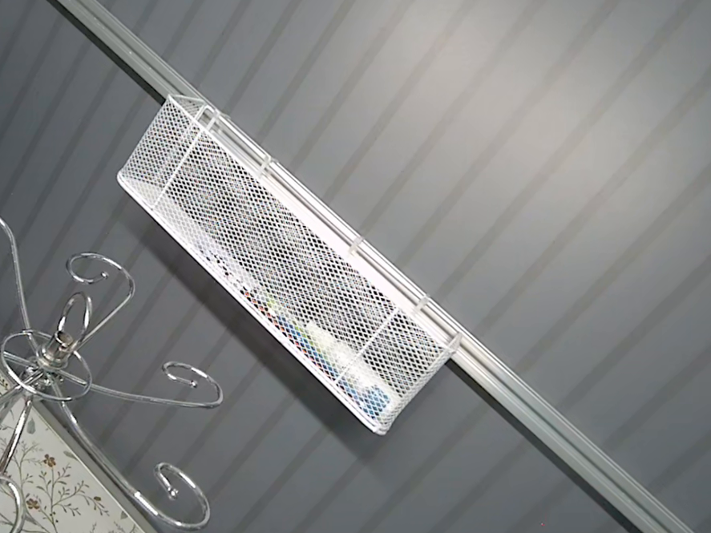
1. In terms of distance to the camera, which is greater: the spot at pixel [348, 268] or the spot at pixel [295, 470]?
The spot at pixel [295, 470].
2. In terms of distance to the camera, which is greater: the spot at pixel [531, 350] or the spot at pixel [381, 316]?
The spot at pixel [531, 350].
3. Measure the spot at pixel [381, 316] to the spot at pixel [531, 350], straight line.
Around 8 inches.
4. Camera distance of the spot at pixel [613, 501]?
Around 24 inches.
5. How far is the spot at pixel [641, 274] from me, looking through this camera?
Around 24 inches.
